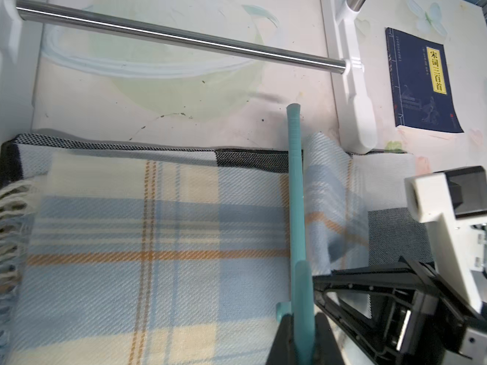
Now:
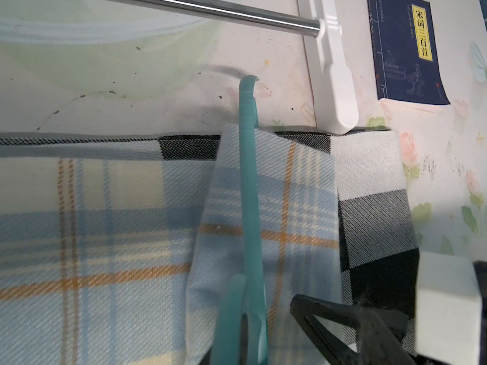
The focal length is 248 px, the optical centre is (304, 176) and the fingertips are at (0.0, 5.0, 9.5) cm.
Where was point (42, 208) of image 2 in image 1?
[133, 196]
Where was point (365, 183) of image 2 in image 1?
[384, 198]
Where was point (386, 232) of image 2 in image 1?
[402, 244]
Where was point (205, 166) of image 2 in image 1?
[250, 173]
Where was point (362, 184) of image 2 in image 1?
[381, 199]
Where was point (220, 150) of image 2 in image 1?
[261, 161]
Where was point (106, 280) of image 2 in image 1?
[172, 256]
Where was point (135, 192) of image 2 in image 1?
[197, 189]
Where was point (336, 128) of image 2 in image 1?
[358, 148]
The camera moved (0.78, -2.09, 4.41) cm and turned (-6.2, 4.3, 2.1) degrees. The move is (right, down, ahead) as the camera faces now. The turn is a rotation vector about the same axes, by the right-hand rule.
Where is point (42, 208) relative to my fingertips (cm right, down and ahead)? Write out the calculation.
Match in image 1: (133, 196)
Lens distortion: small
Corrected for the turn = (133, 196) rotated by (6.2, -4.3, -2.1) degrees = (105, 176)
Disparity in x = 105 − 42 = 63 px
Pixels from centre = 105 − 304 = -199 px
Depth = (focal length × move right − pixels from centre × move ahead) ÷ disparity = (248 × 0.78 − (-199) × 4.41) ÷ 63 = (193.44 − (-877.59)) ÷ 63 = 1071.03 ÷ 63 = 17.0 cm
Right of the camera ≈ -18.0 cm
Down from the camera ≈ 2.0 cm
Offset = (right, down, depth) − fingertips = (-18.0, 2.0, 17.0) − (0.0, 5.0, 9.5) = (-18.0, -3.0, 7.5) cm
Would closing now pinch that exact spot? no
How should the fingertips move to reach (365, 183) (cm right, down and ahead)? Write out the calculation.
Match in image 1: (384, 198)
Lens distortion: small, but non-square pixels can throw off triangulation
Depth ≈ 31.9 cm
Right of the camera = (x − centre x) × depth ÷ focal length = (365 − 304) × 31.9 ÷ 248 = 7.8 cm
Down from the camera = (y − centre y) × depth ÷ focal length = (183 − 176) × 31.9 ÷ 248 = 0.9 cm
Offset = (right, down, depth) − fingertips = (7.8, 0.9, 31.9) − (0.0, 5.0, 9.5) = (7.8, -4.1, 22.4) cm
Would closing now pinch that exact spot? no
